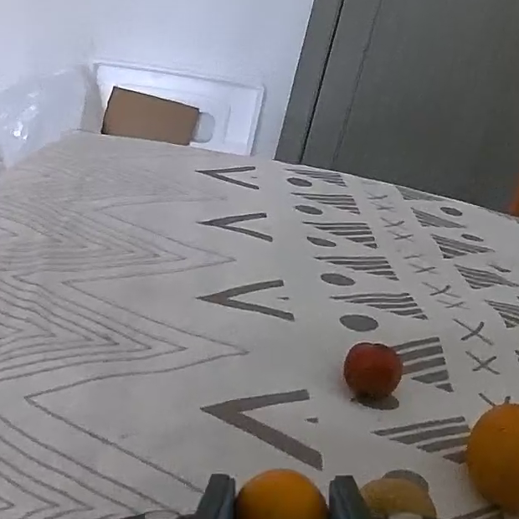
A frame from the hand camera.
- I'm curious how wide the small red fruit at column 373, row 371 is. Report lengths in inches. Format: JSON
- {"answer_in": 0.9}
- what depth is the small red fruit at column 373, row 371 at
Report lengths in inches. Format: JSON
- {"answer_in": 9.7}
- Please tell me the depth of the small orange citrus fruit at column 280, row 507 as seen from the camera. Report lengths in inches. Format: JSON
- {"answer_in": 5.2}
